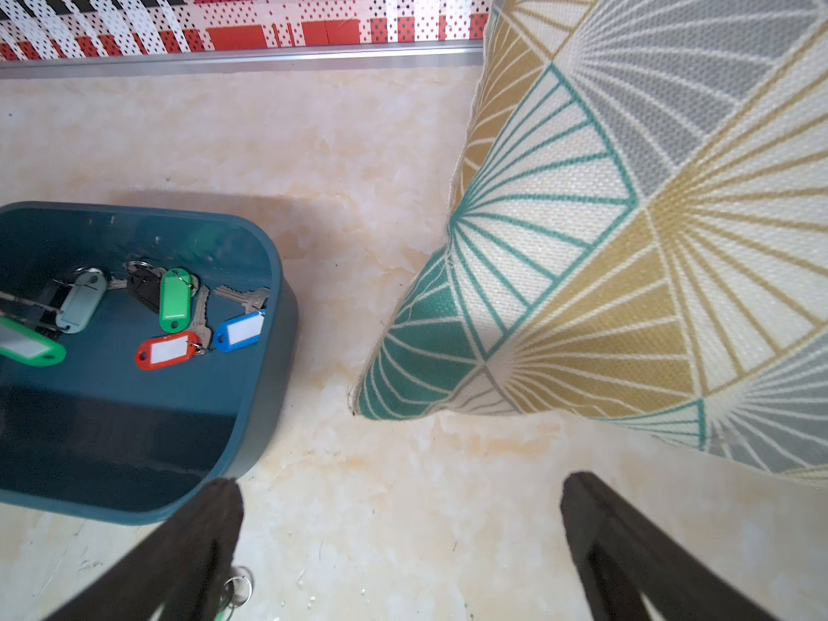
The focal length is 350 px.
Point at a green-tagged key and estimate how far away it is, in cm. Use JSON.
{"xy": [175, 283], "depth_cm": 27.2}
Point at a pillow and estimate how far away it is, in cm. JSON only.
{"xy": [651, 285], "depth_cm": 12.0}
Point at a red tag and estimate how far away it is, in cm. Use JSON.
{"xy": [168, 350], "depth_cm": 25.9}
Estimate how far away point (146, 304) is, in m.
0.276
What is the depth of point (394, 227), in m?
0.287
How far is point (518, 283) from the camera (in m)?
0.131
